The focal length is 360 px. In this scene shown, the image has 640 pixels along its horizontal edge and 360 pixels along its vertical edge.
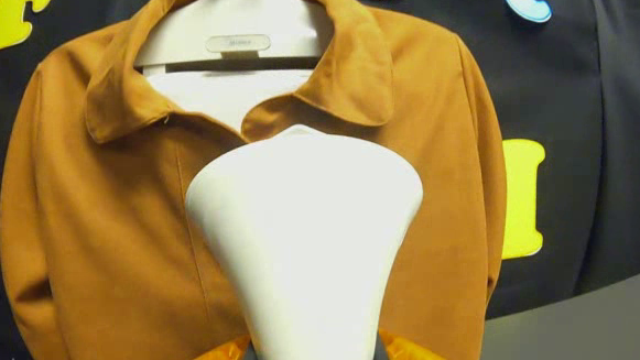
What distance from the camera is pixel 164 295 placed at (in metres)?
0.202

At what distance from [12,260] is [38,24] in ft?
2.170

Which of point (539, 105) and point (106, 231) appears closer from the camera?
point (106, 231)

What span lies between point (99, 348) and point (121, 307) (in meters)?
0.045

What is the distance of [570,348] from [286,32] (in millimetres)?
421

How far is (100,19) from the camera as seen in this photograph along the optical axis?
543 mm

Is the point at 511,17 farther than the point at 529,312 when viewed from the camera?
Yes

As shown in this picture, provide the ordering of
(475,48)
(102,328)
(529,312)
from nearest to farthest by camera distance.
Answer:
(102,328)
(529,312)
(475,48)

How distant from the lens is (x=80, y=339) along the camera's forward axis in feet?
0.624

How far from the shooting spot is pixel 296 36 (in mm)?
230

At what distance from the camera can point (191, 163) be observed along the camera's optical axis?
0.214 meters

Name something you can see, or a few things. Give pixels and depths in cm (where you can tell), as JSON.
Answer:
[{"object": "brown jacket", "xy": [99, 232], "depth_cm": 20.1}, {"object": "white garment steamer", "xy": [308, 287]}, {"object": "white hanger", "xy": [237, 28]}]

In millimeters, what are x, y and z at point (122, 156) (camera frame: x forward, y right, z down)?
(213, -130, -18)

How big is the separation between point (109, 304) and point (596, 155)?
1.111m

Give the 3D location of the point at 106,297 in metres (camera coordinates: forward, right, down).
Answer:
(0.199, -0.143, 0.090)

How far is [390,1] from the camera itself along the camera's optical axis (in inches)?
25.63

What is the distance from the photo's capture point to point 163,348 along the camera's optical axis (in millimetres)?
199

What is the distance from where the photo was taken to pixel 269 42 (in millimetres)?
226
